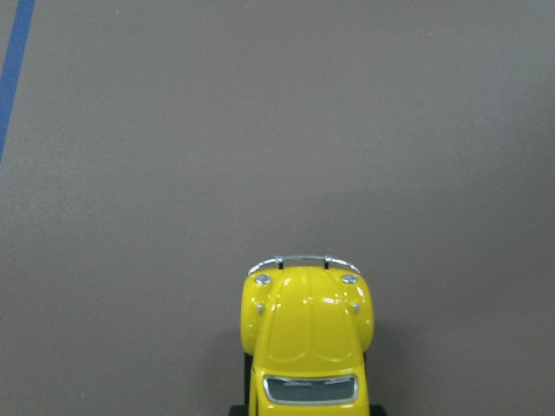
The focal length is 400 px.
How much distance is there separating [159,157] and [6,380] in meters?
0.13

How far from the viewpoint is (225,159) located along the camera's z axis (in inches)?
8.68

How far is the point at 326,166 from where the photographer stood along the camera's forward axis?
8.76 inches

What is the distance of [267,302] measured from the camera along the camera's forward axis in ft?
0.45

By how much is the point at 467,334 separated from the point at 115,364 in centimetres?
16.8

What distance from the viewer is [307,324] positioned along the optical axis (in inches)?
5.12

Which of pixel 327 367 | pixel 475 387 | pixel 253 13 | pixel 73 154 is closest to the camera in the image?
pixel 327 367

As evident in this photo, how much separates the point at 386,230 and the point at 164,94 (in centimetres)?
14.5

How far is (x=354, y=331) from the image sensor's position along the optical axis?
13.2cm

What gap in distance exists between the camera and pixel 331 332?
0.426ft

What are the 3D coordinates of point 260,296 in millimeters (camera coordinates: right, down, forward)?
(-6, 31, 141)

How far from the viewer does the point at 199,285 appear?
0.20m

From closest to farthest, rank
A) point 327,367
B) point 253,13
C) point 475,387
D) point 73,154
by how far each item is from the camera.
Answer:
point 327,367 → point 475,387 → point 73,154 → point 253,13

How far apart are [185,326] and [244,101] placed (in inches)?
5.01

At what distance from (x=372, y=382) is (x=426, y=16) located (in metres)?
0.23

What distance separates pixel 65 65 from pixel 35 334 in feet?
0.49

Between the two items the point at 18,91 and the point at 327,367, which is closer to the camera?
the point at 327,367

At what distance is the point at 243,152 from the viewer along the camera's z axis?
0.22 m

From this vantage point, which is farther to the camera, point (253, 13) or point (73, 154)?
point (253, 13)

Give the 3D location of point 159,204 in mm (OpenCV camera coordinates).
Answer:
(-61, -2, 210)

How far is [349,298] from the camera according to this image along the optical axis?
0.14 meters

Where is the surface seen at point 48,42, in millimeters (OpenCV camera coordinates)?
(-136, -99, 238)

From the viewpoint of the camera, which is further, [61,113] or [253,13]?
[253,13]
